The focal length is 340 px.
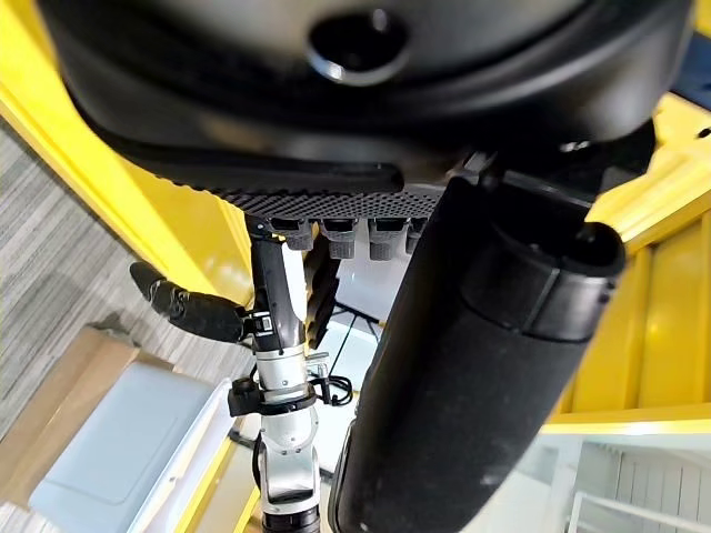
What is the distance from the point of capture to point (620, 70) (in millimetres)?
43

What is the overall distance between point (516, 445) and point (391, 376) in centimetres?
2.8

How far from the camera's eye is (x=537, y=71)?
0.144 feet

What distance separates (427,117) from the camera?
1.99 inches

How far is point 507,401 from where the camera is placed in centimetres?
6.2

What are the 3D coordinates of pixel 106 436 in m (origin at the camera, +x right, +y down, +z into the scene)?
(-0.718, 0.417, 0.901)

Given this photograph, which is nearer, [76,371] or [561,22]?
[561,22]

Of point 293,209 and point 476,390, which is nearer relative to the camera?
point 476,390

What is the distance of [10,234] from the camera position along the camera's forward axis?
0.777m

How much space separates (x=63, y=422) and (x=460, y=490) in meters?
1.223

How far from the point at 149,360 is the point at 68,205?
1.603ft

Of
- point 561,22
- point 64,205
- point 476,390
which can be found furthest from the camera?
point 64,205

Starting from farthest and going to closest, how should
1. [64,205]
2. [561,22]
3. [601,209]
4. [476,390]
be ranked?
[64,205] > [601,209] > [476,390] > [561,22]

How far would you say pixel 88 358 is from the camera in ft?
3.186

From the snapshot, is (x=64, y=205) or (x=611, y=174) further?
(x=64, y=205)

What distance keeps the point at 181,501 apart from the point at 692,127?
56.90 inches

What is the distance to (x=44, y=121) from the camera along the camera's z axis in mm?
587

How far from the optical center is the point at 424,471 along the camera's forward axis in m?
0.073

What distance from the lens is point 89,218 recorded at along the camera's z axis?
0.951 meters

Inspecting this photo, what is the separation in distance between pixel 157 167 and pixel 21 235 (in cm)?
110.3

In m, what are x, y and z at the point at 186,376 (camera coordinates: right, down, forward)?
(-0.566, 0.288, 1.023)

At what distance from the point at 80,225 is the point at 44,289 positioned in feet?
0.628

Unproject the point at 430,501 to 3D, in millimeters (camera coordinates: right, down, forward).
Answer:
(14, 50, 77)
